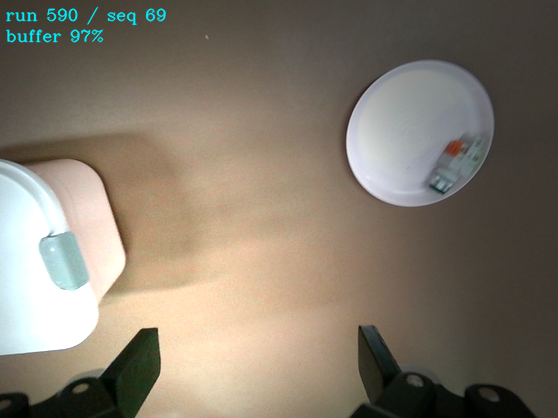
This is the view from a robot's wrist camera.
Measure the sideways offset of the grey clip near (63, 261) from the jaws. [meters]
0.221 meters to the left
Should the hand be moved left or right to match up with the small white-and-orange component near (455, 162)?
right
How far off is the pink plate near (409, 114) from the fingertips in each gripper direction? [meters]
0.181 meters to the right, then 0.152 meters up, then 0.292 meters forward
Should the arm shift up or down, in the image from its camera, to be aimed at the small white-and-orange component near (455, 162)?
up
